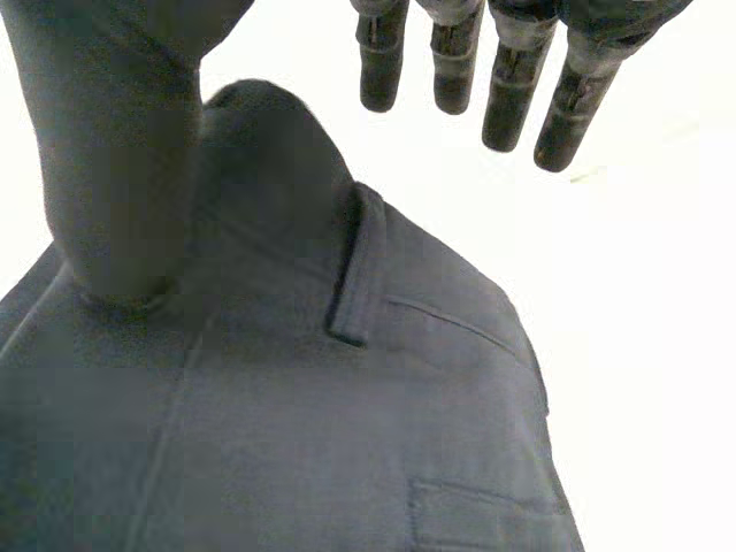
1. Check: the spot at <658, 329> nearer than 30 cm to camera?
No.
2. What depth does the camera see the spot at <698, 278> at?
64.0 cm.
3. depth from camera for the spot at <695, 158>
73.2 cm.
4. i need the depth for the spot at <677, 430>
57.2 cm.
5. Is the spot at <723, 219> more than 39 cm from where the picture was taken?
Yes.
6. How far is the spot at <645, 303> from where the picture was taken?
67.5 cm.
